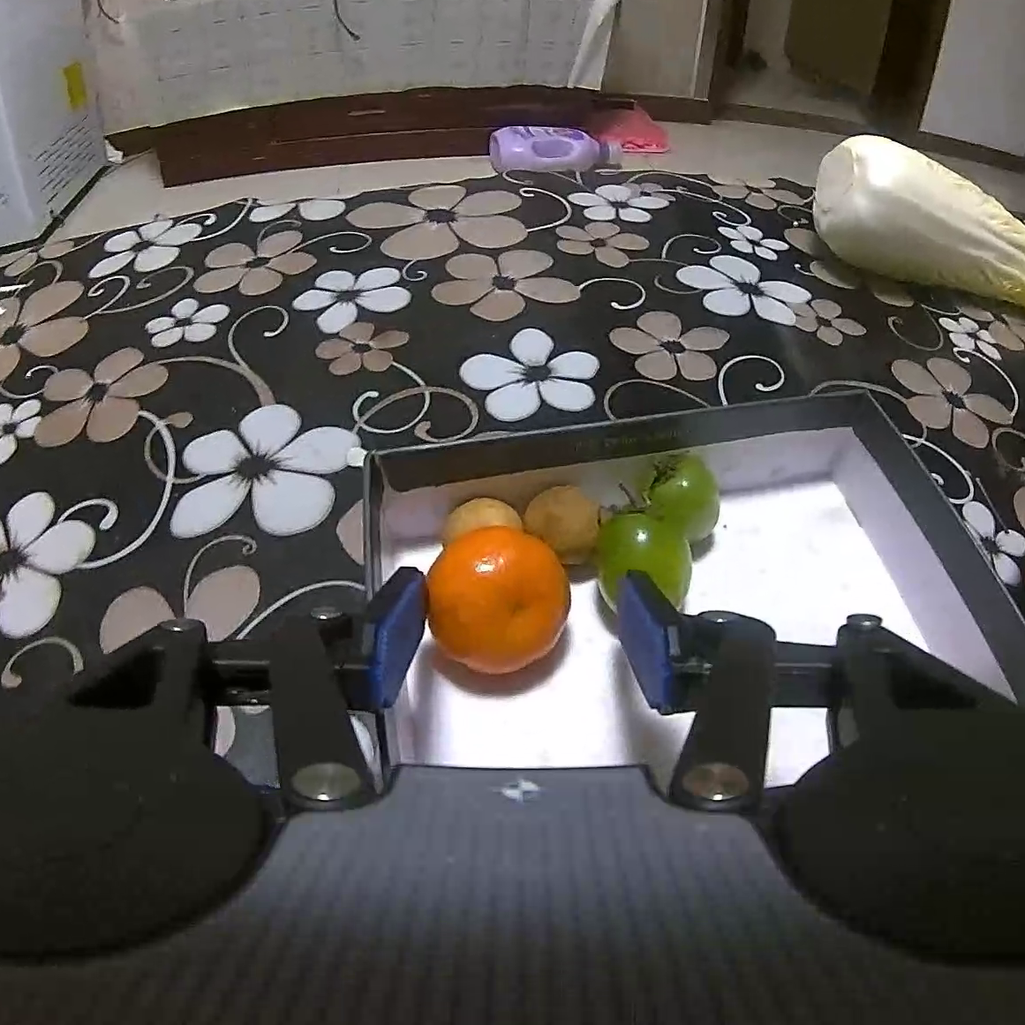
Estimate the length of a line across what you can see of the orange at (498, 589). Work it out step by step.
Physical size ≈ 3.9 cm
Edges: (498, 526), (498, 674)
Size in pixels = 674 − 526 = 148 px
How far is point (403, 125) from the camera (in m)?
1.51
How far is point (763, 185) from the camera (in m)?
0.46
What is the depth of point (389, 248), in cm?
35.4
